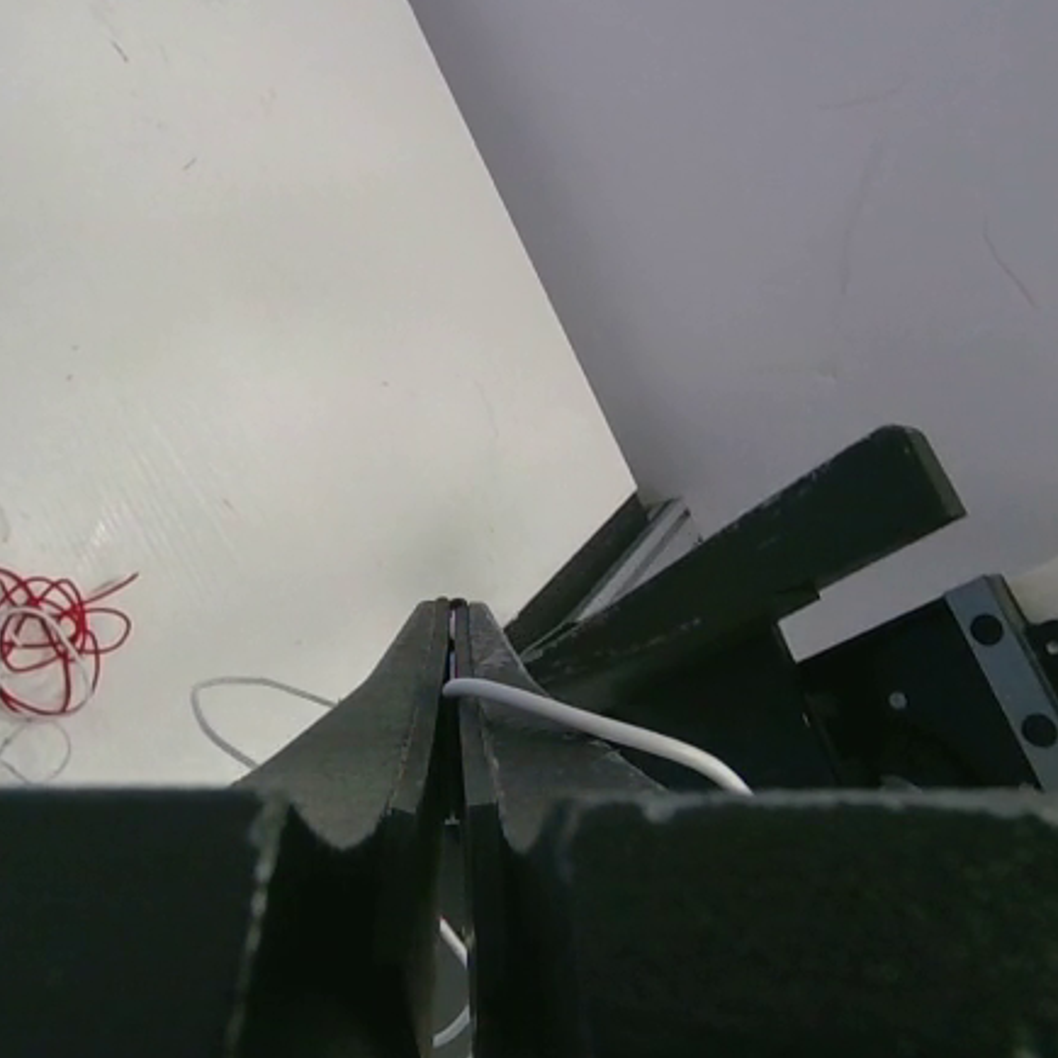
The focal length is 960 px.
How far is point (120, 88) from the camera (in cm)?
51.9
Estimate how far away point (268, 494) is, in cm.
53.1
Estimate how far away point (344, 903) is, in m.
0.046
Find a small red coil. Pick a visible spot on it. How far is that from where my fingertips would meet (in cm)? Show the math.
Where the fingertips would meet: at (450, 618), depth ≈ 14.9 cm
Small red coil: at (13, 640), depth ≈ 41.3 cm
Forward = object depth - fingertip depth = 41.3 - 14.9 = 26.4 cm
Right of the fingertips ≈ -19.3 cm
Down from the fingertips ≈ 4.0 cm
Straight-line distance = √(forward² + right² + down²) = √(26.4² + (-19.3)² + 4.0²) = 32.9 cm
